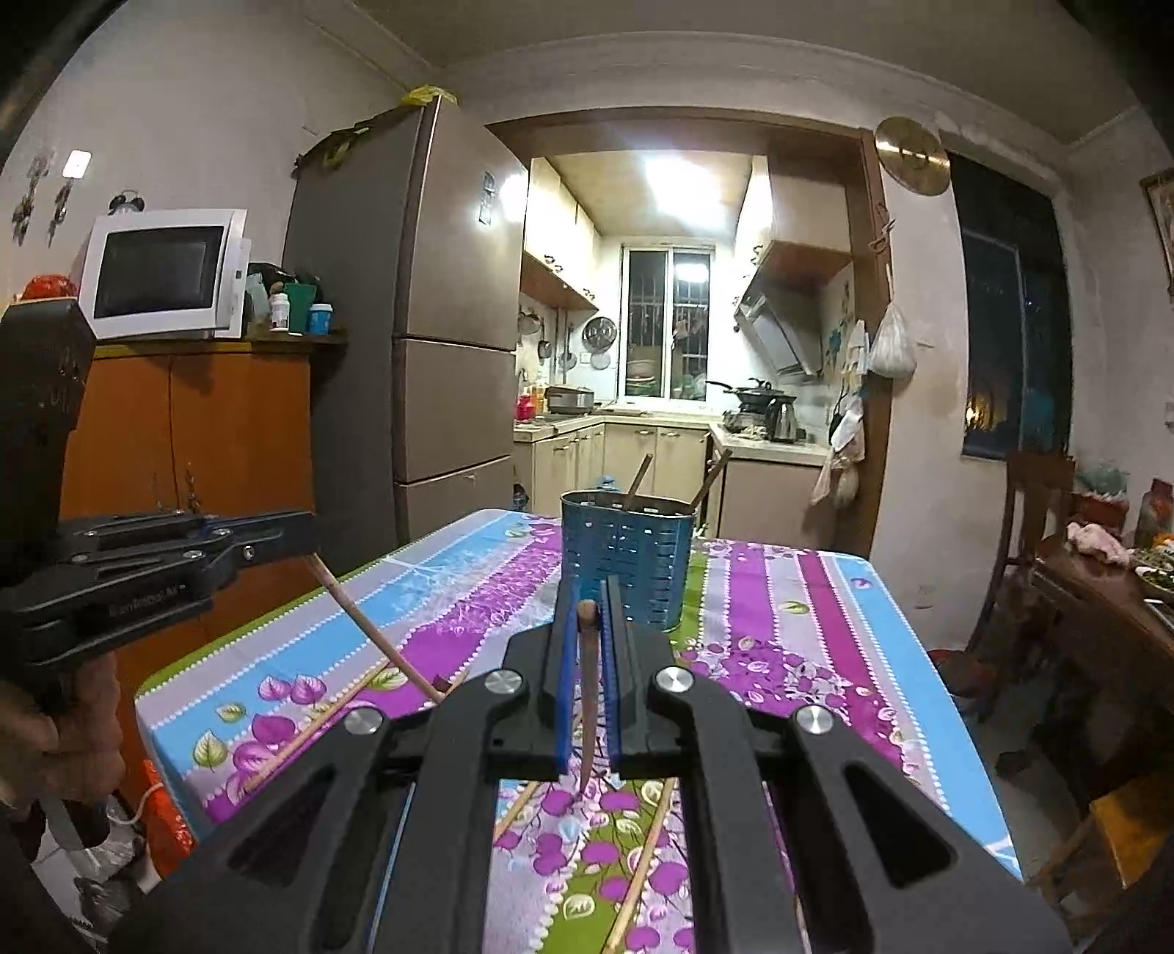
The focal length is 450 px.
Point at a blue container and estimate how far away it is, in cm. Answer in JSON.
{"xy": [642, 544], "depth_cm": 48.4}
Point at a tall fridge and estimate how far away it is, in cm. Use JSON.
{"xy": [401, 227], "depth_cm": 91.8}
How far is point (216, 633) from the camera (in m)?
0.701
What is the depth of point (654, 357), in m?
3.754
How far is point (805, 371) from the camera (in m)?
2.218
